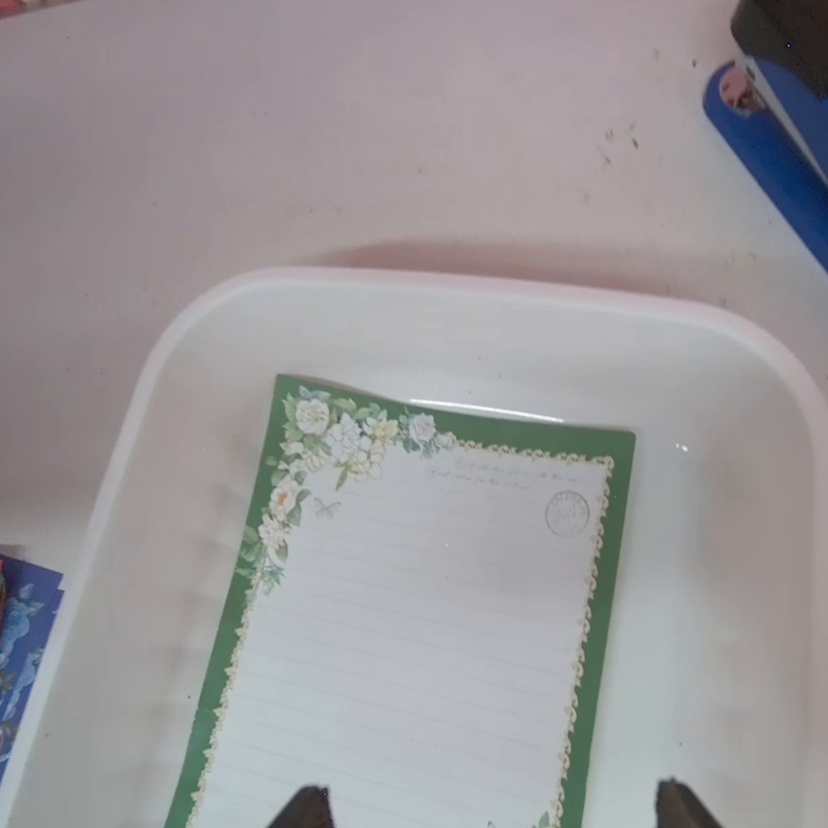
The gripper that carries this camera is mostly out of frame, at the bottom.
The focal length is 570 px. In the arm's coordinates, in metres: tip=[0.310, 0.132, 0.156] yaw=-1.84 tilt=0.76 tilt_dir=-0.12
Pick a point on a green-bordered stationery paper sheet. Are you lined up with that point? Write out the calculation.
Green-bordered stationery paper sheet: at (410, 640)
Spot straight below the gripper: (550, 731)
Error right in the picture ≈ -0.061 m
Error up in the picture ≈ 0.035 m
Picture right, in the arm's axes = (cos(yaw), sin(yaw)) = (cos(-1.84), sin(-1.84)) = (-0.266, -0.964)
Picture up, in the arm's axes = (-sin(yaw), cos(yaw)) = (0.964, -0.266)
Move = error right * picture right + error up * picture up = -0.061 * (-0.266, -0.964) + 0.035 * (0.964, -0.266) = (0.050, 0.049) m
Goal = tip + move = (0.310, 0.132) + (0.050, 0.049) = (0.360, 0.181) m
Length of the move = sqrt(0.050^2 + 0.049^2) = 0.070 m
Lined up (within 0.02 m)? 0.070 >= 0.02, so no
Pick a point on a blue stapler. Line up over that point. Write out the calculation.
Blue stapler: at (798, 109)
Spot straight below the gripper: (550, 731)
Error right in the picture ≈ 0.116 m
Error up in the picture ≈ 0.247 m
Picture right, in the arm's axes = (cos(yaw), sin(yaw)) = (cos(-1.84), sin(-1.84)) = (-0.266, -0.964)
Picture up, in the arm's axes = (-sin(yaw), cos(yaw)) = (0.964, -0.266)
Move = error right * picture right + error up * picture up = 0.116 * (-0.266, -0.964) + 0.247 * (0.964, -0.266) = (0.207, -0.178) m
Goal = tip + move = (0.310, 0.132) + (0.207, -0.178) = (0.517, -0.046) m
Length of the move = sqrt(0.207^2 + (-0.178)^2) = 0.273 m
Already lined up (within 0.02 m)? 0.273 >= 0.02, so no
